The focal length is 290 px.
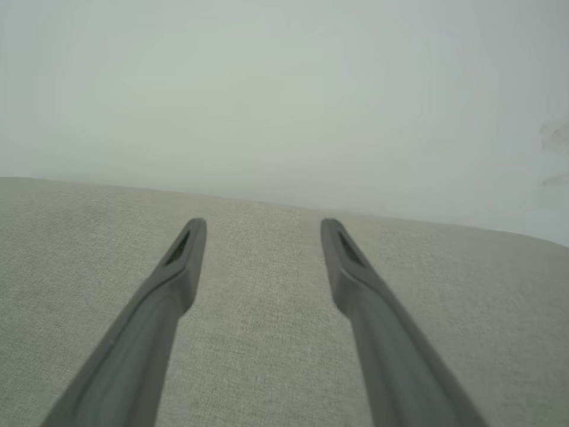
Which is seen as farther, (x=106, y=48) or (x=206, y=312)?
(x=106, y=48)

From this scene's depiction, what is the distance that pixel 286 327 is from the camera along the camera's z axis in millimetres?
251

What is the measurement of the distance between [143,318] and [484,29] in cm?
59.6

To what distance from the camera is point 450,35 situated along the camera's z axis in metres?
0.458

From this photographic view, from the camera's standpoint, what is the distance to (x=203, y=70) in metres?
0.523

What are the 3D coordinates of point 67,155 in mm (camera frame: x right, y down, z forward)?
(-528, -143, 651)

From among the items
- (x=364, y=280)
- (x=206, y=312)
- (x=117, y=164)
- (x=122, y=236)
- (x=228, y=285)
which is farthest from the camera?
(x=117, y=164)

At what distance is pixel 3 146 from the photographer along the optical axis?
665 millimetres

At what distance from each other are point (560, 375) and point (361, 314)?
0.919ft

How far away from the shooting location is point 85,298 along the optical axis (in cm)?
25.9

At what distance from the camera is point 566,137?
1.665 ft

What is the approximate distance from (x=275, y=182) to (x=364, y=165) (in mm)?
181

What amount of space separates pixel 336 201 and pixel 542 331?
393 mm

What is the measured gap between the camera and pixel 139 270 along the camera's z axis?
0.965ft

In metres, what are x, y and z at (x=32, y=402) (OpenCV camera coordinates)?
(-0.178, 0.135, 0.182)

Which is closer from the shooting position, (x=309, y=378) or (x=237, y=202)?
(x=309, y=378)

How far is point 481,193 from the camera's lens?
1.883 ft

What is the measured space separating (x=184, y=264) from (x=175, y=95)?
56.2cm

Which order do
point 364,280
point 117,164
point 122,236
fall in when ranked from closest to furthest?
1. point 364,280
2. point 122,236
3. point 117,164

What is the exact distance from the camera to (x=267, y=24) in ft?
1.564

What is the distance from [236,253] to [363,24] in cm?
41.3

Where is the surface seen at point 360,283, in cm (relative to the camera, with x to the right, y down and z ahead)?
(2.0, 1.9, 7.9)

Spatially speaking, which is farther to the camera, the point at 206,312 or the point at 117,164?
the point at 117,164
